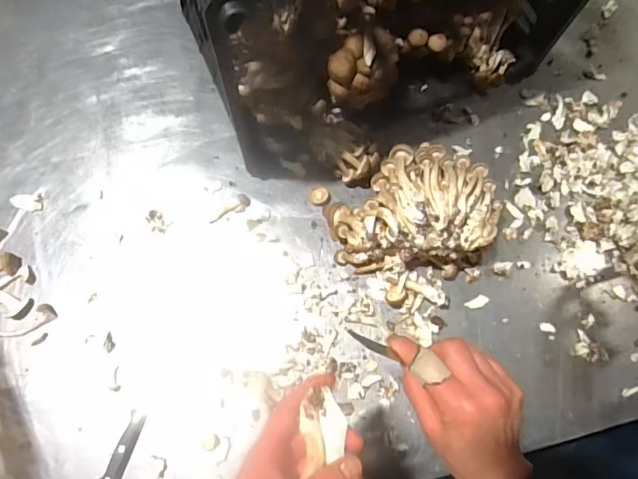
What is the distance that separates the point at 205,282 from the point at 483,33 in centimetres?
54.4

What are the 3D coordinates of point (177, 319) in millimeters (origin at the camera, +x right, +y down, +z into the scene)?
(-188, 107, 619)

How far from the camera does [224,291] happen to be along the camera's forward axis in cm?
63.0

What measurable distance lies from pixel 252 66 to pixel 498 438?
0.469 metres

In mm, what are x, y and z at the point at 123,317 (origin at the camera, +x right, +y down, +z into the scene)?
(-260, 104, 619)

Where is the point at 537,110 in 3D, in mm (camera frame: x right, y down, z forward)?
(349, -207, 745)

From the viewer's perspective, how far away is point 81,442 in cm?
57.5

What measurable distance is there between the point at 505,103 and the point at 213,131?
1.522 ft

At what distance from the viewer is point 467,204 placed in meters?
0.603

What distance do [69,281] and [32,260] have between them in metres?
0.062

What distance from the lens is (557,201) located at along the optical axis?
0.692 m

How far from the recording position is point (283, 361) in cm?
60.3

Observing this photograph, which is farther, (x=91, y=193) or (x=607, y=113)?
(x=607, y=113)

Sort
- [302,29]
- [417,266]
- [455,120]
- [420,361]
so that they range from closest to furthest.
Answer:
[420,361] < [302,29] < [417,266] < [455,120]

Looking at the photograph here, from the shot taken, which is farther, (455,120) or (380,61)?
(455,120)

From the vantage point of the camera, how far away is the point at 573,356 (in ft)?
2.047

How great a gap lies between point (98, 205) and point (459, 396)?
0.556 metres

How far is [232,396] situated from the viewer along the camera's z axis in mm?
592

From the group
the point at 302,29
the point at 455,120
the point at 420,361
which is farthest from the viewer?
the point at 455,120

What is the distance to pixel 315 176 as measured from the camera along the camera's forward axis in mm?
684

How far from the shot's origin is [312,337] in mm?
615

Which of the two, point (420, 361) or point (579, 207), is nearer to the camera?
point (420, 361)

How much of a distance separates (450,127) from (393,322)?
1.047 feet
